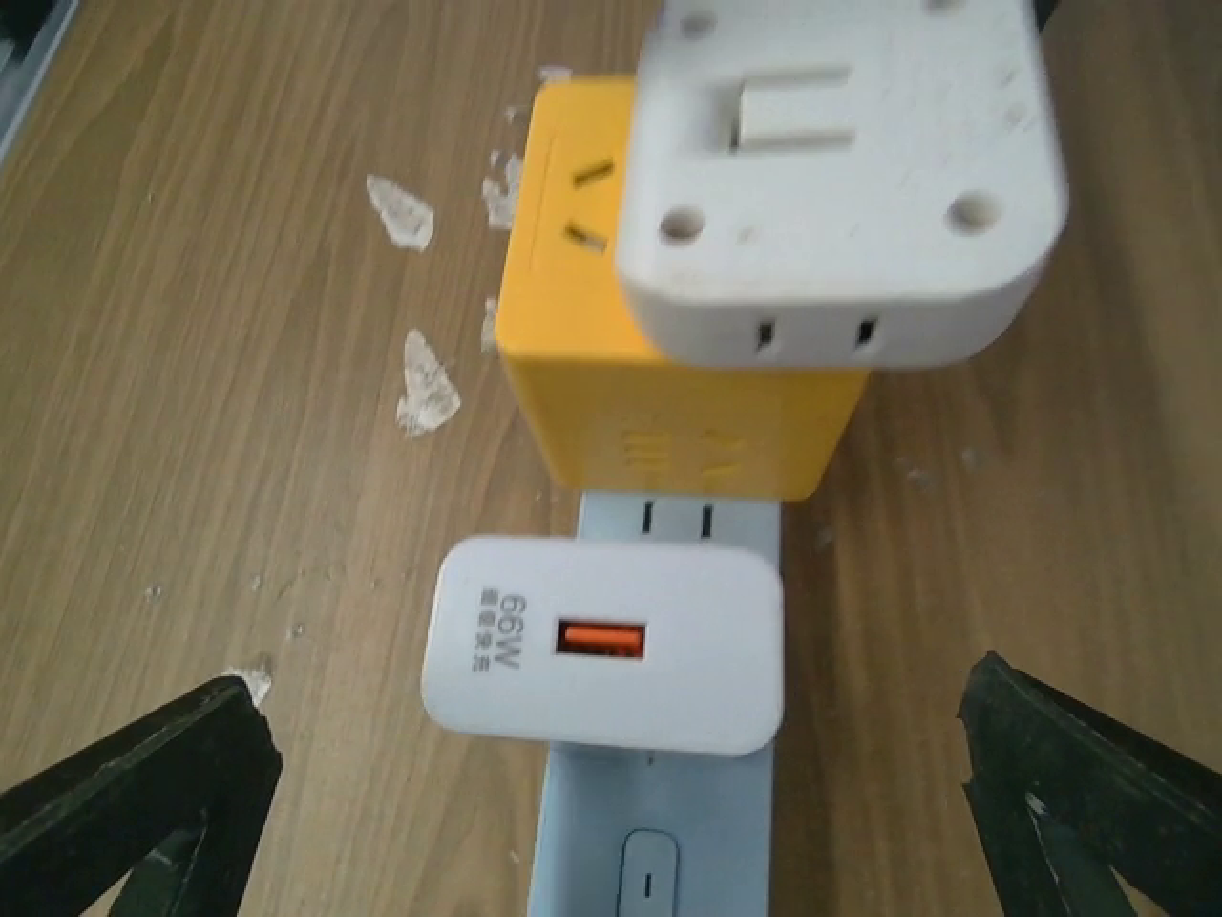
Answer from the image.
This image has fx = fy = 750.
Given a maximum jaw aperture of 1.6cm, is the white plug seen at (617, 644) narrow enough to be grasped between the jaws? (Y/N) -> N
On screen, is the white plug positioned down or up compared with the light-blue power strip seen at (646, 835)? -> up
